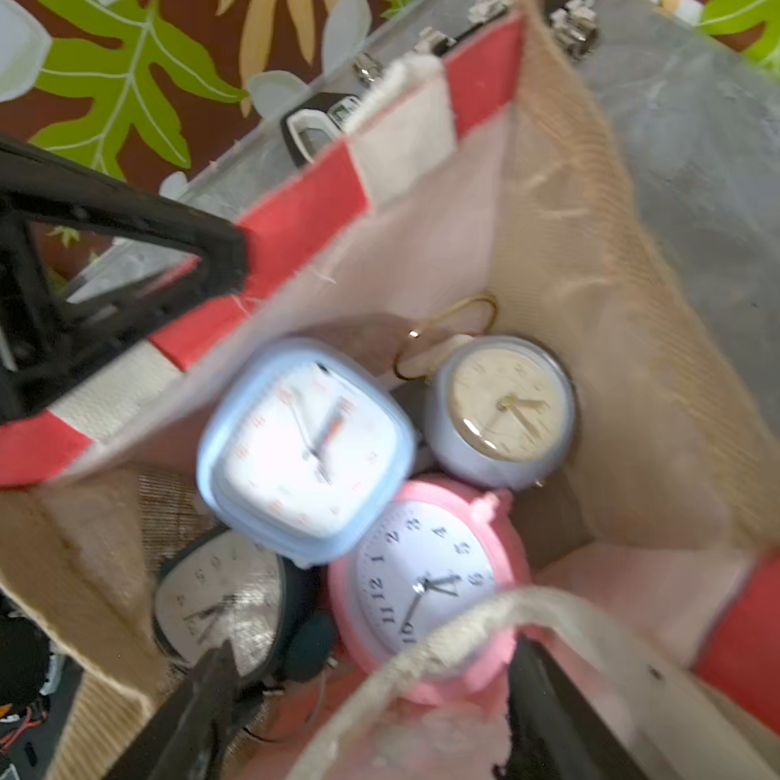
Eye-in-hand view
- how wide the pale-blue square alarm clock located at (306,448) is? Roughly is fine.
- Approx. 9 centimetres.
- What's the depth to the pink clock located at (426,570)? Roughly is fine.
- Approx. 25 centimetres.
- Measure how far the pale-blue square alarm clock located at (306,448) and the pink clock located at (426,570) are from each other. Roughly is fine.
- Approx. 10 centimetres.
